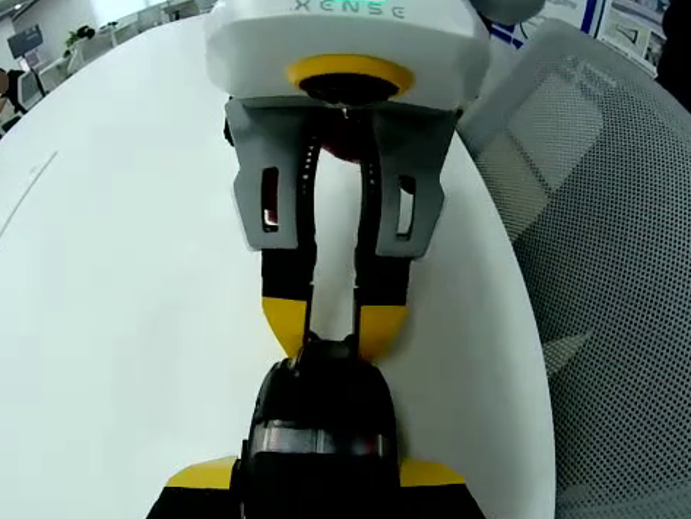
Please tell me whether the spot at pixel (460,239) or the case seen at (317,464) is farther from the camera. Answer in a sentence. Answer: Seen from the camera, of the spot at pixel (460,239) and the case seen at (317,464) the further one is the spot at pixel (460,239).
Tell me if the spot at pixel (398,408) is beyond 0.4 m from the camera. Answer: No
